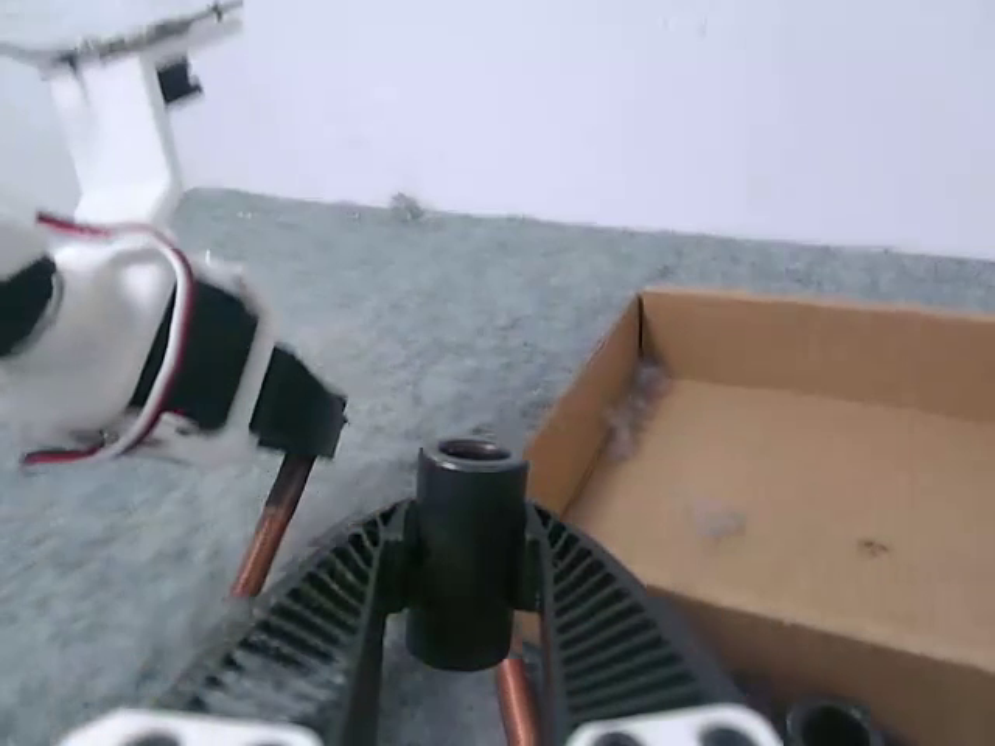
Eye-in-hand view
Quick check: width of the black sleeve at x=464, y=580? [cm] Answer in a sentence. To grasp the black sleeve at x=464, y=580, the gripper must open about 1.7 centimeters.
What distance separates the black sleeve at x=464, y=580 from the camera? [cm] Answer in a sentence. From the viewpoint of this photo, the black sleeve at x=464, y=580 is 11.4 centimeters away.
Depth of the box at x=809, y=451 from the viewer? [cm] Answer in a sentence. The distance between the lens and the box at x=809, y=451 is 26.5 centimeters.
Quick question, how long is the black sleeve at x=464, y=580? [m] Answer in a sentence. In real life, the black sleeve at x=464, y=580 is about 0.039 meters long.
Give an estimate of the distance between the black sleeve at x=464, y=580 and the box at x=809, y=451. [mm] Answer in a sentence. Taking depth into account, the black sleeve at x=464, y=580 and the box at x=809, y=451 are 192 millimeters apart.
